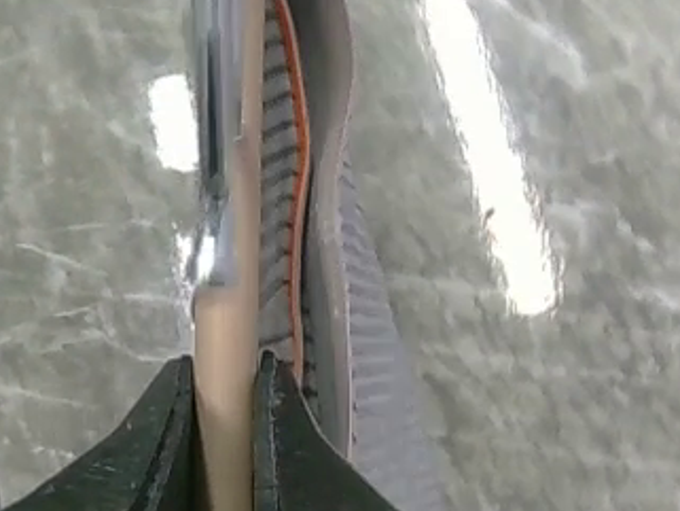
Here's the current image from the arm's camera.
I'd like the distance from the camera to the surface at column 208, row 433. Reply in plain English. Answer: Maybe 12.3 centimeters.
Can you tell how far the surface at column 575, row 227 is from the camera? Reply in plain English. Answer: The camera is 37.0 centimeters from the surface at column 575, row 227.
How much is the distance from the surface at column 549, row 230 to the surface at column 208, row 433? Reply in plain English. Answer: 27.4 centimeters
